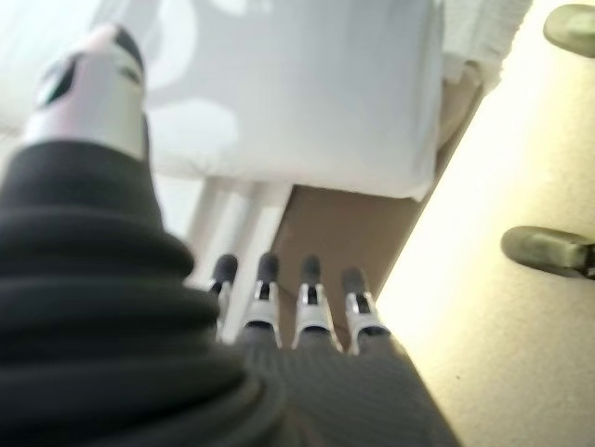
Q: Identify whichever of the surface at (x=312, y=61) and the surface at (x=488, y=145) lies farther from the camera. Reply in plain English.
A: Of the surface at (x=312, y=61) and the surface at (x=488, y=145), the more remote from the camera is the surface at (x=488, y=145).
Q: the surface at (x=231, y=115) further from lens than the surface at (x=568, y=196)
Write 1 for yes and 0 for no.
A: 0
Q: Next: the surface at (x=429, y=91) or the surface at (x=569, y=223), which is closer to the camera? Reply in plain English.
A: Weighing the surface at (x=429, y=91) against the surface at (x=569, y=223) for camera distance, the nearer is the surface at (x=429, y=91).
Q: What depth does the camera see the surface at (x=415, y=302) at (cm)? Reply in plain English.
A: The camera is separated from the surface at (x=415, y=302) by 54.2 cm.
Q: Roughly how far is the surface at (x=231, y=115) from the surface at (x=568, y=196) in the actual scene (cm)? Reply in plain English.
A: From the surface at (x=231, y=115) to the surface at (x=568, y=196) it is 52.5 cm.
